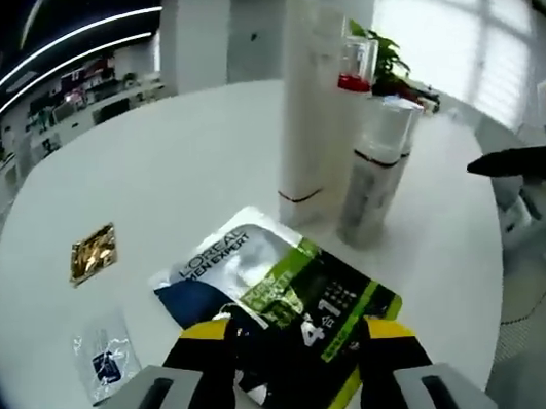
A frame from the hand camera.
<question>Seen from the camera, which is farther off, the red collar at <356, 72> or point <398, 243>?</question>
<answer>point <398, 243></answer>
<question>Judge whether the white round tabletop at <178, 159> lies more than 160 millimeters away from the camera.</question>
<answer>yes</answer>
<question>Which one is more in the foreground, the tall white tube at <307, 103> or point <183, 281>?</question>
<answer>the tall white tube at <307, 103></answer>
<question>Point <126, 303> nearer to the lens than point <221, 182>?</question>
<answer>yes</answer>
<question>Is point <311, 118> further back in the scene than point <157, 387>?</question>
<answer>yes</answer>
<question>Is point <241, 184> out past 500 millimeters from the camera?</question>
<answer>no</answer>
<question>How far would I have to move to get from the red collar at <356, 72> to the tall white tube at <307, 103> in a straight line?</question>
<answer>66 millimeters</answer>
